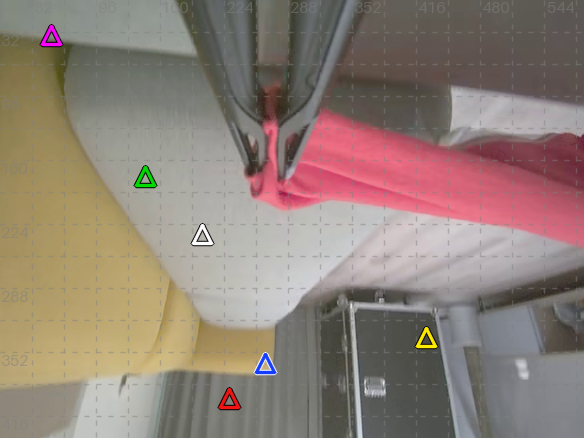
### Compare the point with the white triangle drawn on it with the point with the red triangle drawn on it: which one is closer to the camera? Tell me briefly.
The point with the white triangle drawn on it is in front.

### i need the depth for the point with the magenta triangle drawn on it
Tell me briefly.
Depth: 0.25 m.

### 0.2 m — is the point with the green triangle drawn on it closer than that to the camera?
no

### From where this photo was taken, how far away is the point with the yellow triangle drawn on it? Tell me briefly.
It's 2.38 m away.

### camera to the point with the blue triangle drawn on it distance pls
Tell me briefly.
About 2.40 m from the camera.

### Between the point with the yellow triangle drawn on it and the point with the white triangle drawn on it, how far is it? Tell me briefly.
It's about 2.28 m.

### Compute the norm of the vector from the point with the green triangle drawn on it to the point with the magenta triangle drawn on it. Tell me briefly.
About 0.23 m apart.

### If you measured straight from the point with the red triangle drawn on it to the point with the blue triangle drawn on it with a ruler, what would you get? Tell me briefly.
It comes to 0.92 m.

